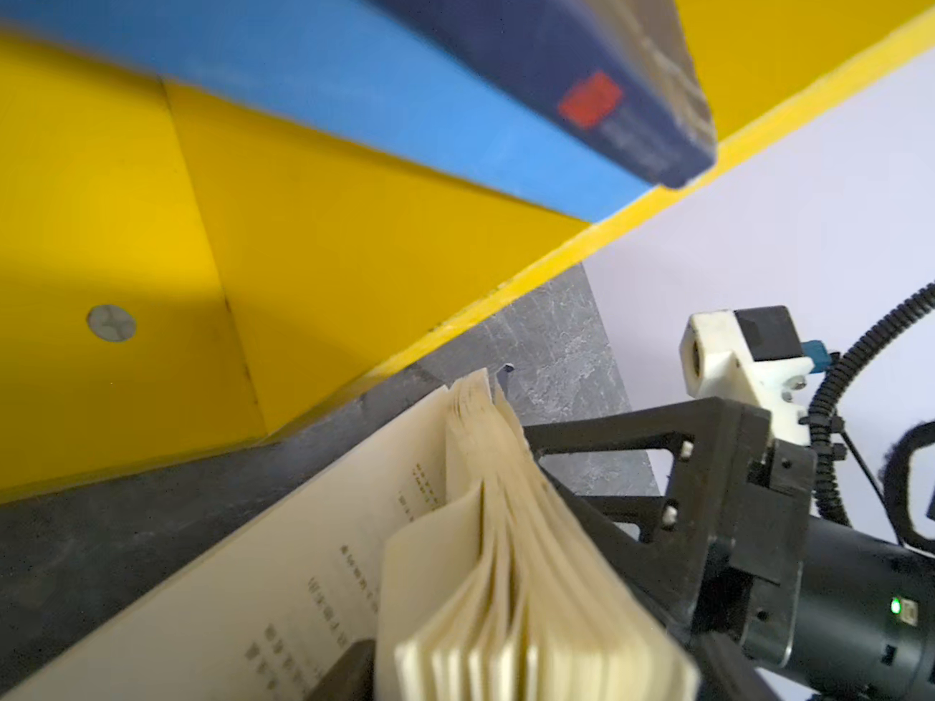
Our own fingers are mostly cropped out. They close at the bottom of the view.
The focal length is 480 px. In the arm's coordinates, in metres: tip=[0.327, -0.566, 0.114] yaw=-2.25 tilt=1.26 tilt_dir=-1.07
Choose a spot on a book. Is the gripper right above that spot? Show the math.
Book: pixel (573, 36)
Where the gripper would land: (310, 699)
Gap right in the picture ~ -0.065 m (as if seen from straight overhead; perspective puts the point's pixel right of the landing spot)
Gap up in the picture ~ 0.042 m
Picture right, in the arm's axes = (cos(yaw), sin(yaw)) = (cos(-2.25), sin(-2.25)) = (-0.628, -0.778)
Picture up, in the arm's axes = (-sin(yaw), cos(yaw)) = (0.778, -0.628)
Move = gap right * picture right + gap up * picture up = -0.065 * (-0.628, -0.778) + 0.042 * (0.778, -0.628) = (0.073, 0.024) m
Goal = tip + move = (0.327, -0.566) + (0.073, 0.024) = (0.400, -0.542) m
Length of the move = sqrt(0.073**2 + 0.024**2) = 0.077 m
Lined up (within 0.02 m)? 0.077 >= 0.02, so no
